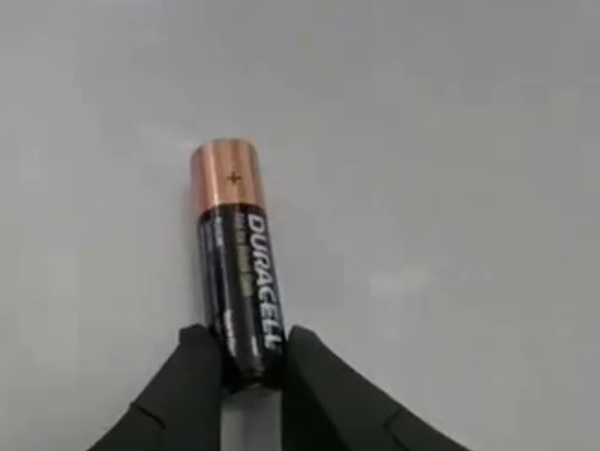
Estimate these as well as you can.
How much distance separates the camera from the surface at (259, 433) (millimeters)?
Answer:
Maybe 114 mm.
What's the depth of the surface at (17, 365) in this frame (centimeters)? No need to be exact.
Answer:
11 cm from the camera.
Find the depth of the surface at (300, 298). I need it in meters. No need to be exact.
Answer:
About 0.13 m from the camera.
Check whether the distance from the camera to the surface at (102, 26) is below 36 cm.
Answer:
yes
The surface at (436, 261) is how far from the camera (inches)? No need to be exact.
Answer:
Depth: 6 in.
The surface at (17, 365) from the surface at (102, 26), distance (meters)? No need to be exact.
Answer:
It's about 0.09 m.
